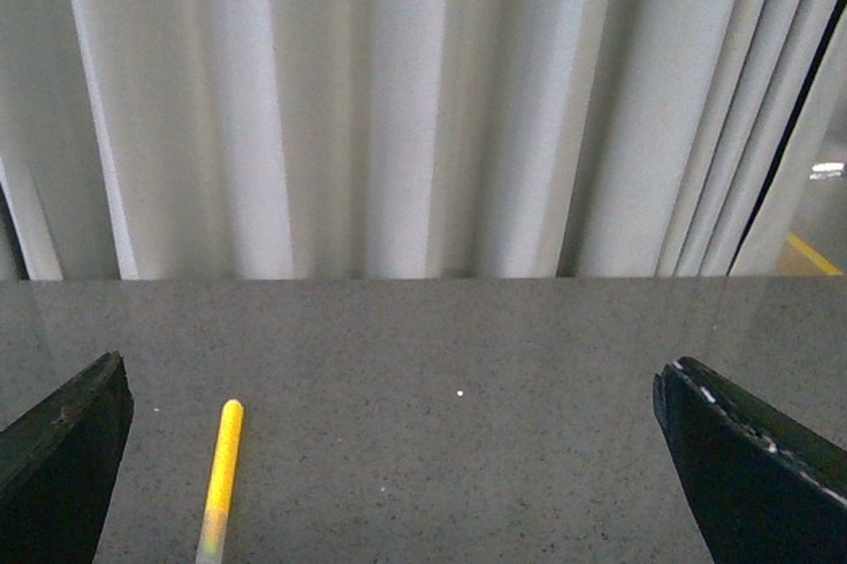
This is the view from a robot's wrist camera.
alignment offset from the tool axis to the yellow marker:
Left by 0.085m; down by 0.295m.
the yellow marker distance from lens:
0.434m.
